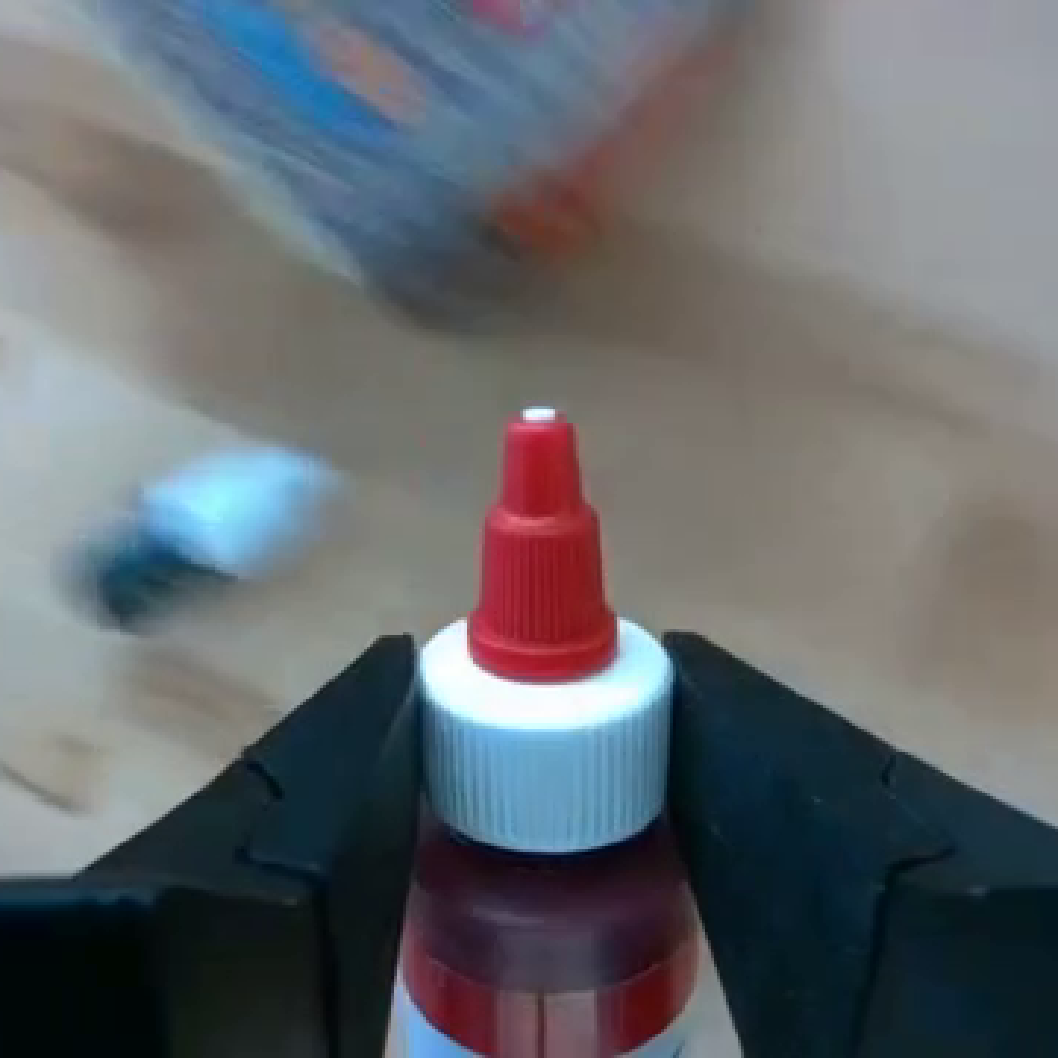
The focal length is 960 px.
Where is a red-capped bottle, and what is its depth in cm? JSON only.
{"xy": [542, 662], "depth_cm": 8.9}
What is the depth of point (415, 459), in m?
0.167
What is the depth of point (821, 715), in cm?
8.5
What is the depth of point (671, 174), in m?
0.151
